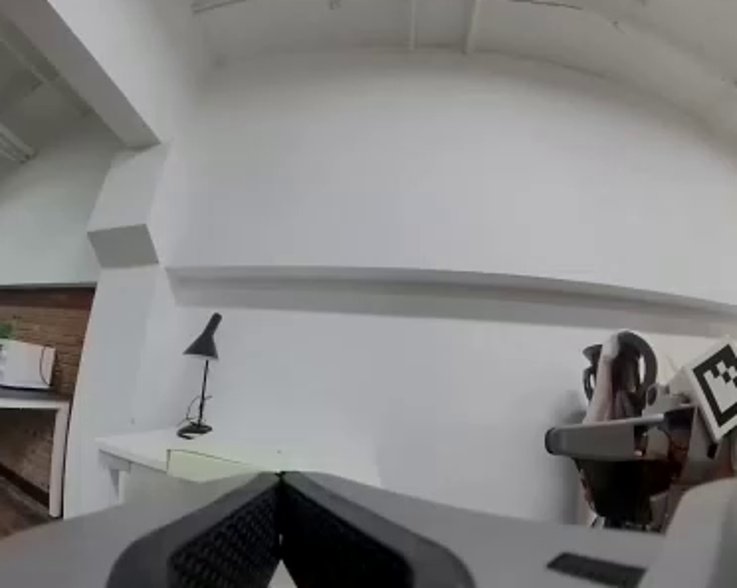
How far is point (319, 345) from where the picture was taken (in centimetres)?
129.9

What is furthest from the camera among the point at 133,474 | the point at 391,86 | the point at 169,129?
the point at 391,86

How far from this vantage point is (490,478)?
3.784 feet

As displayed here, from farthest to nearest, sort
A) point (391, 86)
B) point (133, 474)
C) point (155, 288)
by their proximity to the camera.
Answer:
1. point (391, 86)
2. point (155, 288)
3. point (133, 474)

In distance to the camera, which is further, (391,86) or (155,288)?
(391,86)

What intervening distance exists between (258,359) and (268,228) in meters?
0.61

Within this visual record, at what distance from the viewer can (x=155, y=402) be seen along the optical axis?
1109 millimetres

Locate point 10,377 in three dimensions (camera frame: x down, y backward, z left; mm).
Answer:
(413, -796, 1790)

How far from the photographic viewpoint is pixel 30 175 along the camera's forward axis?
1550mm

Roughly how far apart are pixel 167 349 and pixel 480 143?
1.89 m

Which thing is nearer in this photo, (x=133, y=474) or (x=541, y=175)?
(x=133, y=474)

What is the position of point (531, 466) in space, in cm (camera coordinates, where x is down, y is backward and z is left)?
(70.8, -117.2, -74.1)

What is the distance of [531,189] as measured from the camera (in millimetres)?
1415

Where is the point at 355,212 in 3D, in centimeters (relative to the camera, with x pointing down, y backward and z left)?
(-36.1, -133.3, 4.9)

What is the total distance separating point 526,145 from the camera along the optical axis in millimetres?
1510

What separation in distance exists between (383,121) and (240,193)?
839 millimetres

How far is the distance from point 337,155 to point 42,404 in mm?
2050

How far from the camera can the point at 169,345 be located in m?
1.25

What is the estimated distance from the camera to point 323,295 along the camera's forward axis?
1.37 metres

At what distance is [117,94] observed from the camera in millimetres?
936

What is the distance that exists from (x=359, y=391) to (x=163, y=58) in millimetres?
2052

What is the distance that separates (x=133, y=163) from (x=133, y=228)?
0.46 metres

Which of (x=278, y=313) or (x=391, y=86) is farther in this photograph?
(x=391, y=86)
